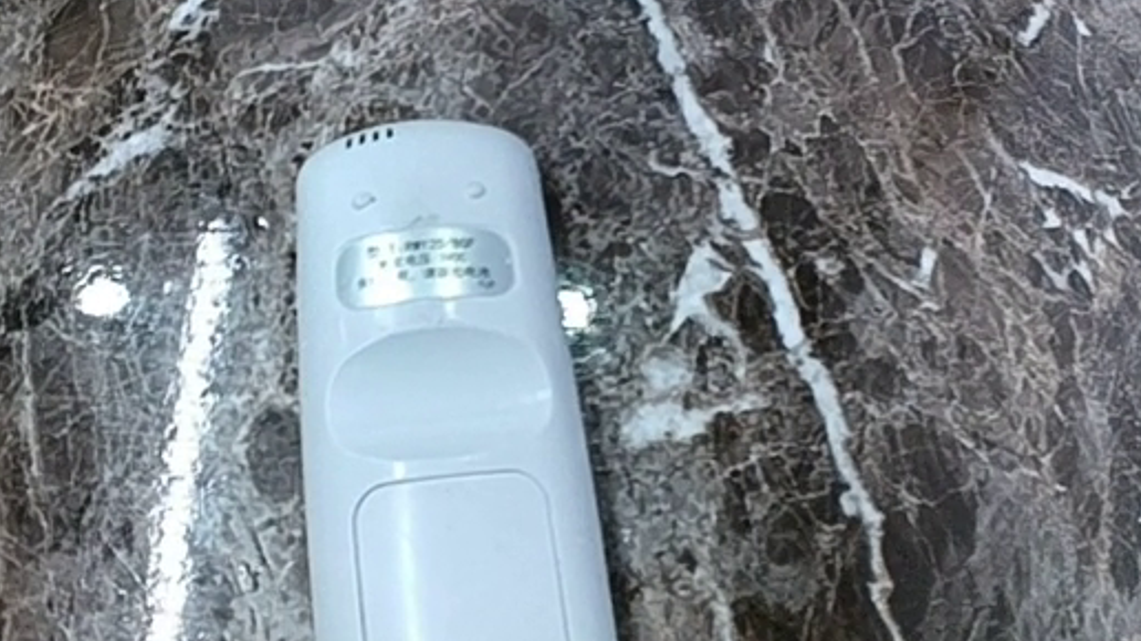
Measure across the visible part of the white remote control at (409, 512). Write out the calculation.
Actual size: about 4.2 cm
Edges: (308, 526), (591, 489)
Size in pixels = sqrt((591 - 308)^2 + (526 - 489)^2) = 285 px
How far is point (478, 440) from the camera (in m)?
0.108
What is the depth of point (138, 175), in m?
0.147
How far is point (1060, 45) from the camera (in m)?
0.180
